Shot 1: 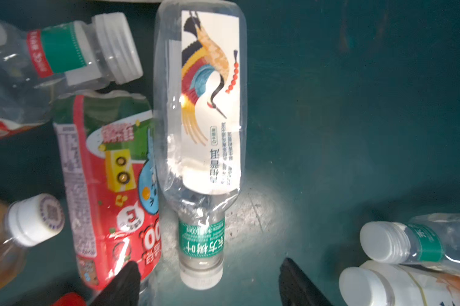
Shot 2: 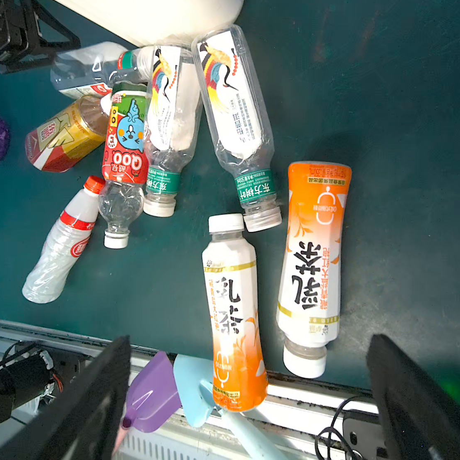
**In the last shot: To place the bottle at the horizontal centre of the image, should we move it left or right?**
Right

